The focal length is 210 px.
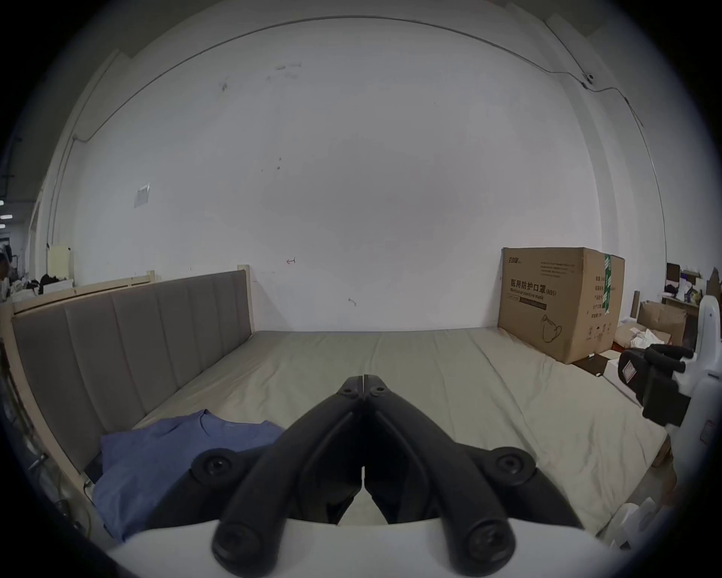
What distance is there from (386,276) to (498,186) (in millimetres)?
918

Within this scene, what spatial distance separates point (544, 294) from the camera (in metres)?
0.79

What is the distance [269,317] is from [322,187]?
788 millimetres

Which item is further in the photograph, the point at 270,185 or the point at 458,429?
the point at 270,185

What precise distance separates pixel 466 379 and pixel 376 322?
61.8cm

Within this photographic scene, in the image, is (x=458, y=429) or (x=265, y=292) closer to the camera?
(x=458, y=429)

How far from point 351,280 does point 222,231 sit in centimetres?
83.3

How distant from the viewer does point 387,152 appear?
1.03 m

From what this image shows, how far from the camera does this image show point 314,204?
107.3cm

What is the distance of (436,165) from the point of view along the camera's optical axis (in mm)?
1040

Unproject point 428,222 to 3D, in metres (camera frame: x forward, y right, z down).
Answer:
(1.095, 0.368, -0.368)

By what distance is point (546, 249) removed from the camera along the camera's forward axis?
761 mm

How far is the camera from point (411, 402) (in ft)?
1.77

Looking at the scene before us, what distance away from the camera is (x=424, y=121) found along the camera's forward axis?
99.4 cm

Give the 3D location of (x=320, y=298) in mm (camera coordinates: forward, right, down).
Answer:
(1145, -224, 48)

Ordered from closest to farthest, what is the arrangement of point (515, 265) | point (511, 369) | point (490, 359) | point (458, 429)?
1. point (458, 429)
2. point (511, 369)
3. point (490, 359)
4. point (515, 265)

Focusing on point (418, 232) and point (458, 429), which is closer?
point (458, 429)

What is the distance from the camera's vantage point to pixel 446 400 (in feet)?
1.74

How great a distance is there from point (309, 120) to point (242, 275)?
3.241 ft

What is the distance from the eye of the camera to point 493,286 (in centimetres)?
115.6

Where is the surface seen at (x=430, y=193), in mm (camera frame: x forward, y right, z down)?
(1069, 379, -536)

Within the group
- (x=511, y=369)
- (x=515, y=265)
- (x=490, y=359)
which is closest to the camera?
(x=511, y=369)

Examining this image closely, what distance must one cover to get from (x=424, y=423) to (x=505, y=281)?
4.487 ft
